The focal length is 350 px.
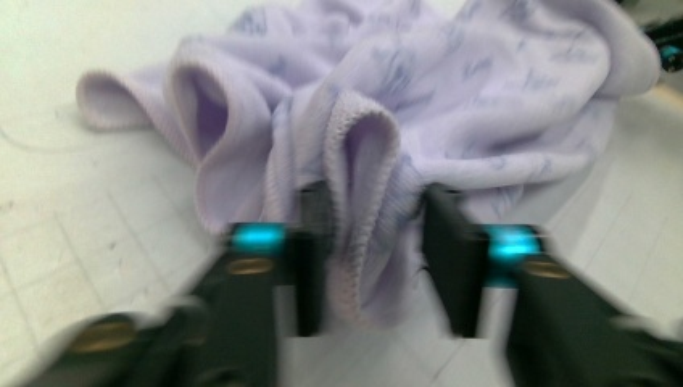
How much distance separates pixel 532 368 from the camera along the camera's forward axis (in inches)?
2.32

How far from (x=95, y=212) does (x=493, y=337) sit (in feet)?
0.573

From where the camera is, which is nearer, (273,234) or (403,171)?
(273,234)

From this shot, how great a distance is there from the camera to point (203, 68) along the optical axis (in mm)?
120

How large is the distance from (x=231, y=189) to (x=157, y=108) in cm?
6.6

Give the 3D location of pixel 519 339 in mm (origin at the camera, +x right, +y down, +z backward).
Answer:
(32, 27, -63)

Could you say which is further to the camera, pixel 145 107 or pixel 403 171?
pixel 145 107

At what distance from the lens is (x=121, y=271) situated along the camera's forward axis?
0.133 m

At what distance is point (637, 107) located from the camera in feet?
1.088

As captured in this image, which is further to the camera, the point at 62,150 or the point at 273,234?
the point at 62,150

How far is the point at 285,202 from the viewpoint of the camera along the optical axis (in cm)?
11.2

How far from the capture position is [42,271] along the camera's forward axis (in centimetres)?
12.7

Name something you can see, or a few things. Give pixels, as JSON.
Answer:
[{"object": "cloth", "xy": [484, 97]}]

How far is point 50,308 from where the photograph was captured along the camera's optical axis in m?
0.120

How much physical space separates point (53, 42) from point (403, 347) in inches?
10.01

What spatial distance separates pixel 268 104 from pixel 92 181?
8.9cm

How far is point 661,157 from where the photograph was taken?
0.282 m

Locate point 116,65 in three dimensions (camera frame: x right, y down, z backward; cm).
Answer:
(-13.3, -7.6, -20.5)
